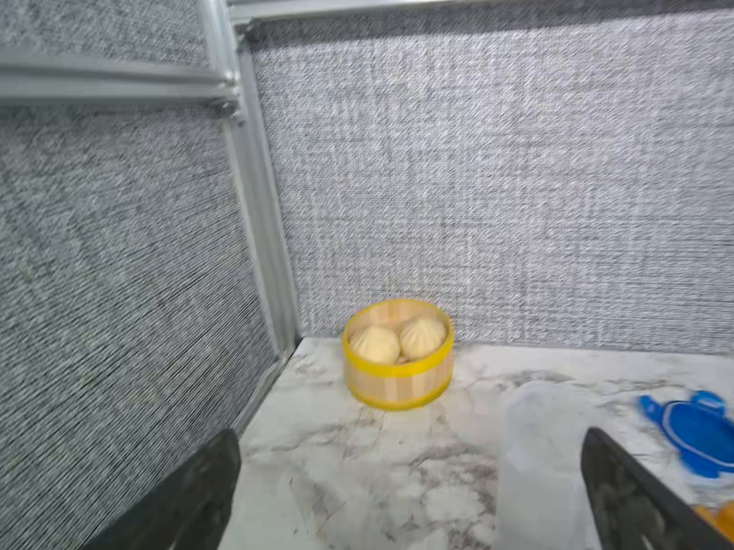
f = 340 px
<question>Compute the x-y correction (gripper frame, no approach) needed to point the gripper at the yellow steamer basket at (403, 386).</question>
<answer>Right 0.2cm, then down 23.8cm</answer>
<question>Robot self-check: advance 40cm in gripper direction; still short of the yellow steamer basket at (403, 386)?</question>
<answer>No</answer>
